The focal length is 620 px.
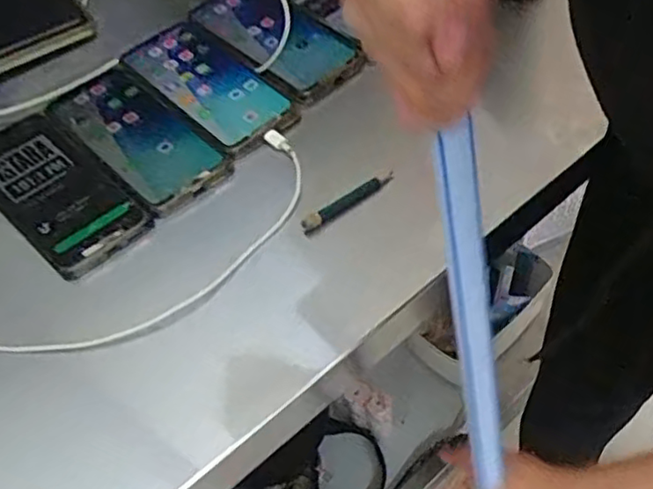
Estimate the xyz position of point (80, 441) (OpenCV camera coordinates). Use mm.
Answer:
(-217, 183, 592)

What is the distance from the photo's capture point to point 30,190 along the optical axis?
562mm

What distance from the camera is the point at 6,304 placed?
0.648 meters

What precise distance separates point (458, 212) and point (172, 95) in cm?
36.5

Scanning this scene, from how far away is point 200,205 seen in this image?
1.783ft

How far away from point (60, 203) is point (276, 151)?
173mm

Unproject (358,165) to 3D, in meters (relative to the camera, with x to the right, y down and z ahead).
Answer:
(0.032, -0.059, 0.526)

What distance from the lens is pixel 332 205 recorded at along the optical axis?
1.670 ft

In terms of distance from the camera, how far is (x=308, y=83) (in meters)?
0.611

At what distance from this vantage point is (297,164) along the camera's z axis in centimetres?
55.0

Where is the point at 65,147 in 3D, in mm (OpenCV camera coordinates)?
(-205, -71, 587)

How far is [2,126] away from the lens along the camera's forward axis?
0.622 m

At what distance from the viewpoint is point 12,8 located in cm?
82.6

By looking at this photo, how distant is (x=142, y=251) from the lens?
521 millimetres
